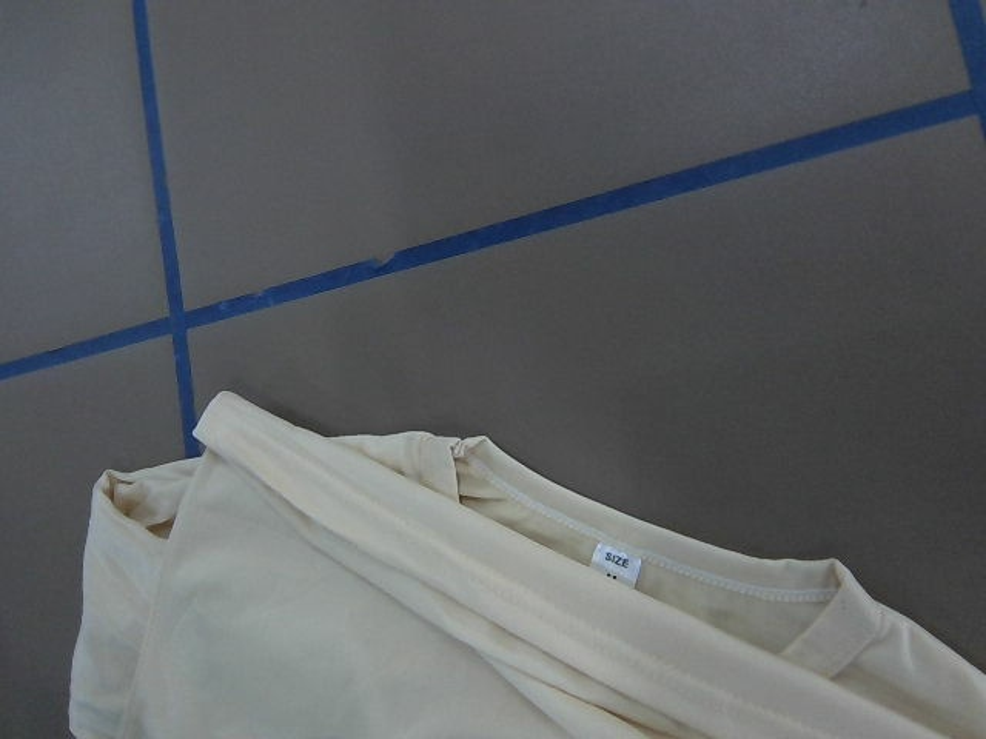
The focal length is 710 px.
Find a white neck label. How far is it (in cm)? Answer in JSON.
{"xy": [613, 562], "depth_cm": 30.5}
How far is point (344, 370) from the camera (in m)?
0.357
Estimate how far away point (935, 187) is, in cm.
27.5
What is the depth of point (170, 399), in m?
0.394
